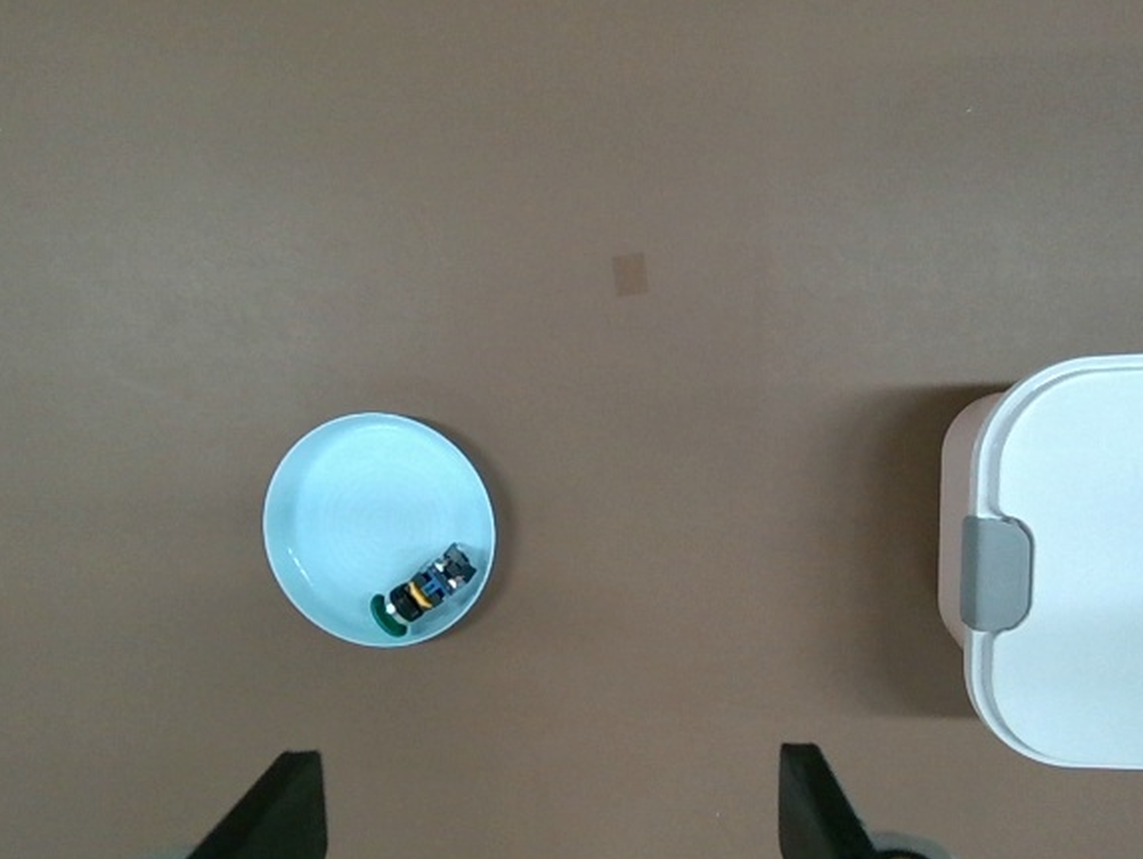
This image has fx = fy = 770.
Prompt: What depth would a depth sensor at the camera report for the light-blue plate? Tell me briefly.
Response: Looks like 61.1 centimetres.

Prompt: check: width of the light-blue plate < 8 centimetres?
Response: no

